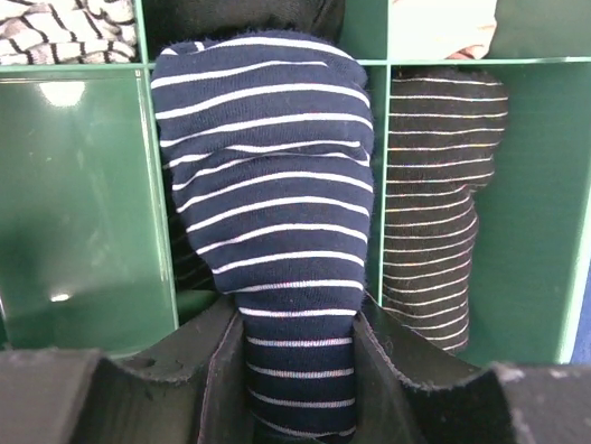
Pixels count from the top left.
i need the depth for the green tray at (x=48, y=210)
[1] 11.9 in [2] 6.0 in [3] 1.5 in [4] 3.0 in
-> 2
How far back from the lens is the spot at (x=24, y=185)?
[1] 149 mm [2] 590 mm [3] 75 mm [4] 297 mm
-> 1
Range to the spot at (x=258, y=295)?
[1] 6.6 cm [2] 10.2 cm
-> 2
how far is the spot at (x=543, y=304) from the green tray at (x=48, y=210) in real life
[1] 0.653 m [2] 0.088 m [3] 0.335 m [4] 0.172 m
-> 4
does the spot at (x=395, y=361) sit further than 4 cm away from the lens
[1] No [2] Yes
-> 2
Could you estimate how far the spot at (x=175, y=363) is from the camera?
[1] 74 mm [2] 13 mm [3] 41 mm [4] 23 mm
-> 1
